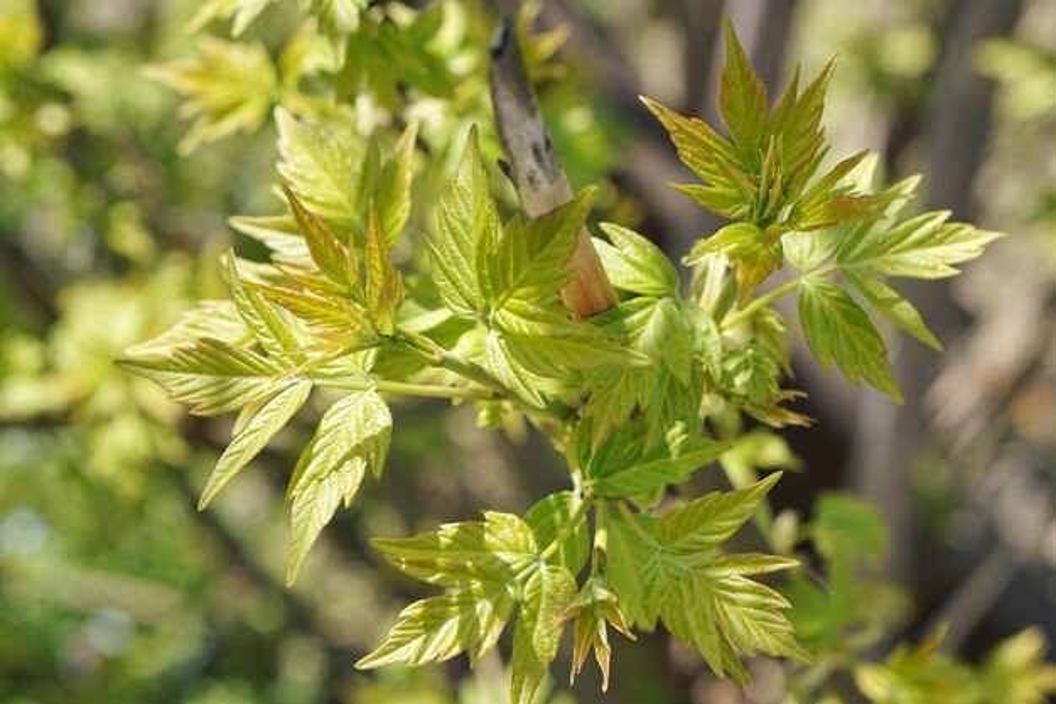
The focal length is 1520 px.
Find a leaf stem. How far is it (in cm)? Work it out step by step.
Pixel: (473, 373)
Opposite edges: (395, 336), (565, 419)
Apparent size = √((565 - 395)² + (419 - 336)²) = 189 px
Actual size ≈ 4.4 cm
Depth = focal length · actual size / apparent size = 1520 · 4.4 / 189 = 35.4 cm
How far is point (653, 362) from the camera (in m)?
0.35
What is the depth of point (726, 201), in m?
0.35
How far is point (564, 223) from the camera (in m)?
0.33
